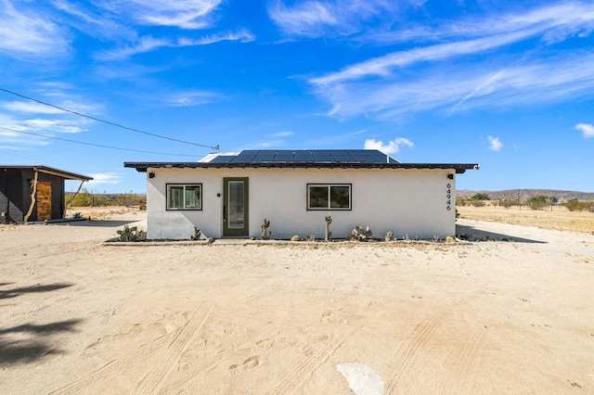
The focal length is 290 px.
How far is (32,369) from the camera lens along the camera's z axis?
2.90 m

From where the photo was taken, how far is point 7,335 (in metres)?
3.57

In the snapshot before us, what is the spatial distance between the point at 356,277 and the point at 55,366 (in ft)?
16.0

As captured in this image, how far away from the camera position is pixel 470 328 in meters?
3.87

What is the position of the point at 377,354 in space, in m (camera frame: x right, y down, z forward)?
(0.88, 1.73, 3.23)

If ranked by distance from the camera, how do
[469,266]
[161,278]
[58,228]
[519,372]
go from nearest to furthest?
[519,372] < [161,278] < [469,266] < [58,228]

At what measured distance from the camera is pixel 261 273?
21.2 ft

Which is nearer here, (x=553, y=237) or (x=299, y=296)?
(x=299, y=296)

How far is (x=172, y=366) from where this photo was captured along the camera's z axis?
2990mm

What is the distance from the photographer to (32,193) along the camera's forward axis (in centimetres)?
1725

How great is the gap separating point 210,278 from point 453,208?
923 cm

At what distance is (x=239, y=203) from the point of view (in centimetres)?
1113

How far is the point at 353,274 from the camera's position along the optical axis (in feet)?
21.0

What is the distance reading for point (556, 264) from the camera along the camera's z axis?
24.4ft

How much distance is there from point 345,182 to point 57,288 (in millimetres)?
8720

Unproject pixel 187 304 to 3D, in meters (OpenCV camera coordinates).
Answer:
(-1.72, 1.68, 4.61)

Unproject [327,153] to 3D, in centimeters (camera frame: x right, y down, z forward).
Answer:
(138, -202, 1345)

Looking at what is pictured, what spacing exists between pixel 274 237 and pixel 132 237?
501 cm

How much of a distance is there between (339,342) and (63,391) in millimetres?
2695

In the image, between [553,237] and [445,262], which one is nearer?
[445,262]

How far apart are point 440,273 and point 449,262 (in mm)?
1250

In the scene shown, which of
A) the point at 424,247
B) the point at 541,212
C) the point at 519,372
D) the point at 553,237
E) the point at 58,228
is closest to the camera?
the point at 519,372

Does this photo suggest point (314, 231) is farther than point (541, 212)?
No
